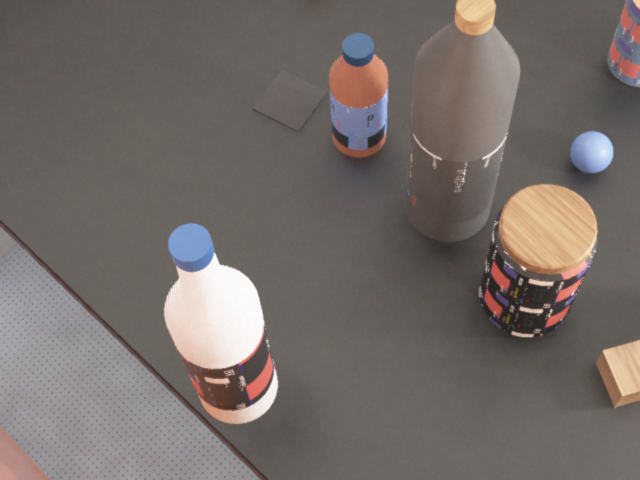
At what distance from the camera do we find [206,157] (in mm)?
1102

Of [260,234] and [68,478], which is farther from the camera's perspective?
[68,478]

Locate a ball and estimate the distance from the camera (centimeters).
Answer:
(591, 152), 104.0 centimeters

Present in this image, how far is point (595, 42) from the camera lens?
1.151m

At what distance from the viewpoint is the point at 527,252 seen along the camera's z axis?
0.865 m

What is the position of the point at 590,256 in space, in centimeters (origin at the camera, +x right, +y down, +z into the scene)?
(23.2, 1.4, 88.1)

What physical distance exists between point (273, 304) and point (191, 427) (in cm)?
84.9

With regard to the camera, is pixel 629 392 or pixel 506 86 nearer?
pixel 506 86

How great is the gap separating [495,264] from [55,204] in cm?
47.2

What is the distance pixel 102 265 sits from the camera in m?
1.048

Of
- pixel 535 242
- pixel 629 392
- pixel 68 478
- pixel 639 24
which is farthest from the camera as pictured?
pixel 68 478

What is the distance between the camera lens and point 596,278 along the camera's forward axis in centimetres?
101.9

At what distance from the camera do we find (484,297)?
98.4 centimetres

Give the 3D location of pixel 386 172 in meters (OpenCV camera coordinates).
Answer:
(0.070, -0.071, 1.084)

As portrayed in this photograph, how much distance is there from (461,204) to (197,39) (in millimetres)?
392

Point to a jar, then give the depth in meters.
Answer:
[537,259], 0.862 meters

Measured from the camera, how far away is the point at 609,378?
951 millimetres

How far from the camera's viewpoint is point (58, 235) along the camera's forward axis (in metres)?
1.066

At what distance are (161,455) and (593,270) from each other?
100.0cm
